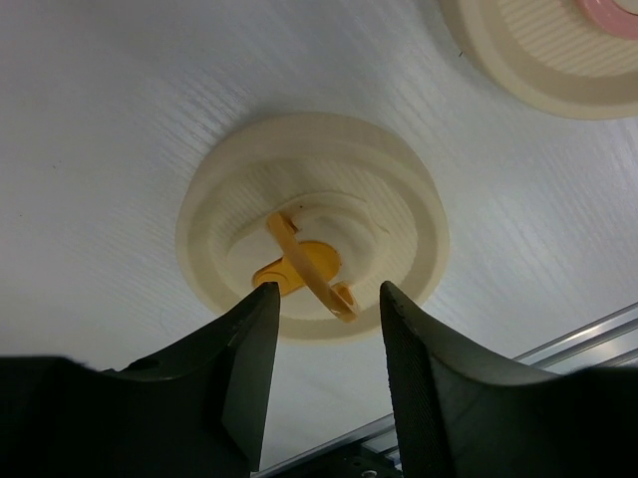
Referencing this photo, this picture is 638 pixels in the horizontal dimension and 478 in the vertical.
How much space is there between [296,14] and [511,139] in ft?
0.304

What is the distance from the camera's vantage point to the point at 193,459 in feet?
0.216

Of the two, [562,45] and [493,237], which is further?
[493,237]

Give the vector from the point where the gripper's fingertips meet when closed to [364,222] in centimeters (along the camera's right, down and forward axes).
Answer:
(1.5, -2.6, 0.8)

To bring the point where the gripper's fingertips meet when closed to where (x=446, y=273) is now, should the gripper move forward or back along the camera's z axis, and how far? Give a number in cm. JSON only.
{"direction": "forward", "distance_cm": 4.7}

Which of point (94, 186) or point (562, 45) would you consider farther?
point (94, 186)

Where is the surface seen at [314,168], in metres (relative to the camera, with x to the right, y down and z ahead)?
(-0.004, -0.026, 0.145)

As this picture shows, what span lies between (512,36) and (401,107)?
0.041m

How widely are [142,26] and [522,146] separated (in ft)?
0.473

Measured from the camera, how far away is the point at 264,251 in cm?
16.6

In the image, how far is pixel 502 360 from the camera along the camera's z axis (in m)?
0.075

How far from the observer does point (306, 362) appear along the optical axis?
24.5 centimetres

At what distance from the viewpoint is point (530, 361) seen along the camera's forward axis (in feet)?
0.799

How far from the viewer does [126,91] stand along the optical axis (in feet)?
0.453

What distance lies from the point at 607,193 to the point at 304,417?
0.788 feet

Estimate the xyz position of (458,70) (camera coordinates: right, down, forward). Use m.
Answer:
(0.047, -0.059, 0.134)

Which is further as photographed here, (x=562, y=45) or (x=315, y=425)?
(x=315, y=425)

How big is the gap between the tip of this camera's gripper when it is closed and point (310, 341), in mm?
65

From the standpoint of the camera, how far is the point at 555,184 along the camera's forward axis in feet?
0.537

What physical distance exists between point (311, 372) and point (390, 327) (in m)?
0.152

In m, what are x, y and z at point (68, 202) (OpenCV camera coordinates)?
(-0.111, -0.016, 0.168)

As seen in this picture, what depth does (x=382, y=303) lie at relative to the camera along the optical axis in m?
0.133

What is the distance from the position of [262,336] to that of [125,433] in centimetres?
6.4

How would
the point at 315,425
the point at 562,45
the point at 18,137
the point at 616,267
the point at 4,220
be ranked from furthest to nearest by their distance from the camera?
1. the point at 315,425
2. the point at 616,267
3. the point at 4,220
4. the point at 18,137
5. the point at 562,45

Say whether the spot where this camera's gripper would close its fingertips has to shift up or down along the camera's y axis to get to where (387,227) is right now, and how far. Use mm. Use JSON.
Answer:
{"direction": "up", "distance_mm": 24}

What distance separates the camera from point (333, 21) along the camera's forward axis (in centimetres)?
12.5

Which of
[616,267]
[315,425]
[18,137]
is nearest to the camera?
[18,137]
